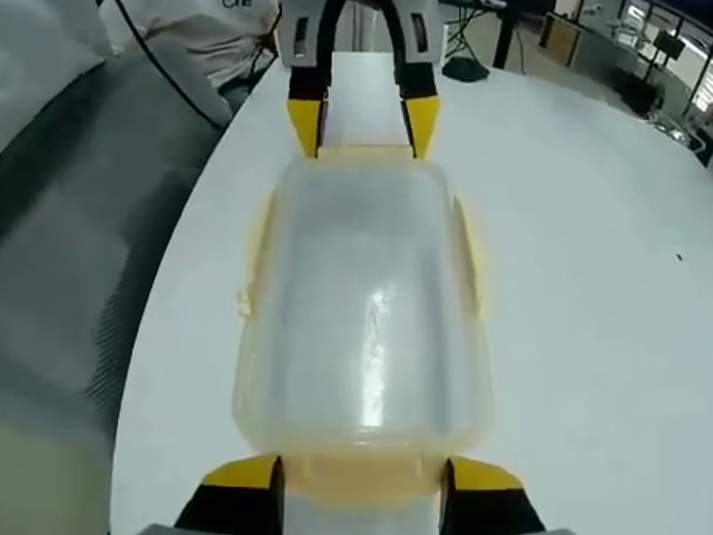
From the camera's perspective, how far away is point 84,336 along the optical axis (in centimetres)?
19.1

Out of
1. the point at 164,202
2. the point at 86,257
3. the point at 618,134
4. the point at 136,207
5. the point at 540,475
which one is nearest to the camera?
the point at 540,475

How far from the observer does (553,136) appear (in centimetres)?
39.7

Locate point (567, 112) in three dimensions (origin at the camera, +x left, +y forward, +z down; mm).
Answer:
(-388, 469, -299)

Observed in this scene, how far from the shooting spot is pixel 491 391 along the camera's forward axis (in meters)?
0.192

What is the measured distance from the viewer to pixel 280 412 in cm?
15.8

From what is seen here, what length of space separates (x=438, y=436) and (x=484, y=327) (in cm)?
9.4

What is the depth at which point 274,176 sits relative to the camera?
0.312 m

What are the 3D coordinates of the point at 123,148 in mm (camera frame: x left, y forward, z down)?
(237, 259, -129)

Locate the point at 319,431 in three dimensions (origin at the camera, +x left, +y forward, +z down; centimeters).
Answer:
(1.9, 15.1, 8.3)

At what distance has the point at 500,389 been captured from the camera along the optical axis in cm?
19.2

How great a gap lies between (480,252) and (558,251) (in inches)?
3.38

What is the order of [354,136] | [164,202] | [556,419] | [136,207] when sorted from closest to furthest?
[556,419] < [136,207] < [164,202] < [354,136]

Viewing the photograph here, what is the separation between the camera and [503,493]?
0.225ft

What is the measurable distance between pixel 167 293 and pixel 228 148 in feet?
0.643

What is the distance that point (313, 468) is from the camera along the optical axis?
10.3cm

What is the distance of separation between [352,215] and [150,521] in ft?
0.873

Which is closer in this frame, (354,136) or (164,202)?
(164,202)

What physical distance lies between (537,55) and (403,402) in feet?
16.228

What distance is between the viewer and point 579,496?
142 mm

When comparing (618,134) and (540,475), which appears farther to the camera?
(618,134)

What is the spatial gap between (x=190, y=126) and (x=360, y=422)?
0.381m

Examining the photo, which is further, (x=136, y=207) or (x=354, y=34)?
(x=354, y=34)
